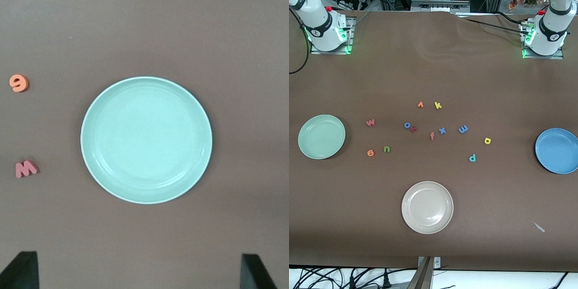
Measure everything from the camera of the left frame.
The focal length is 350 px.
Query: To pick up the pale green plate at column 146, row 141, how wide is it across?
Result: 20.0 cm.
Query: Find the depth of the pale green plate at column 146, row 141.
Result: 54.2 cm.
